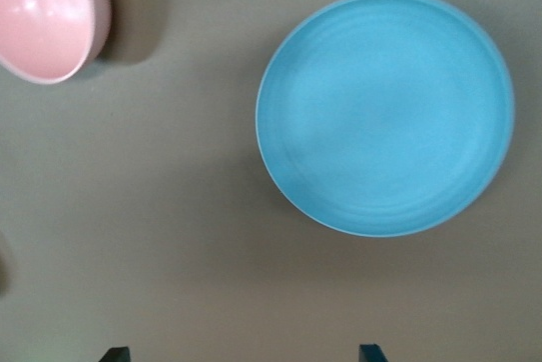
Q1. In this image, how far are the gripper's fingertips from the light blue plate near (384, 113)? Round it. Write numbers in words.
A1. Twenty-four centimetres.

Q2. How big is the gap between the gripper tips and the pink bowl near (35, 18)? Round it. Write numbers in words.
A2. Thirty-eight centimetres.

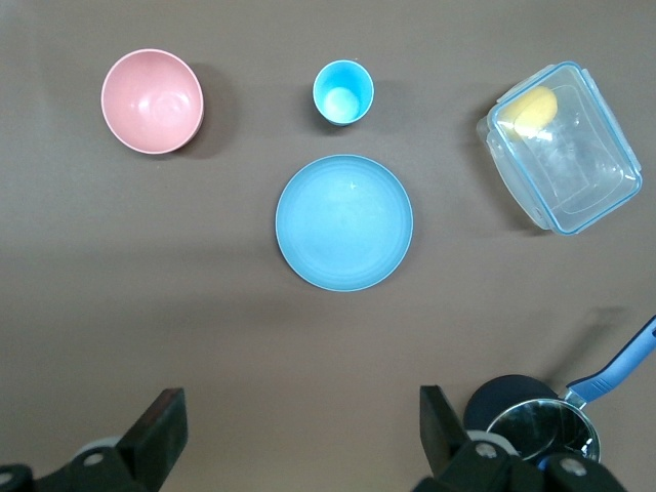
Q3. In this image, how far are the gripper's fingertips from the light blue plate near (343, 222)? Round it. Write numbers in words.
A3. Forty-five centimetres.

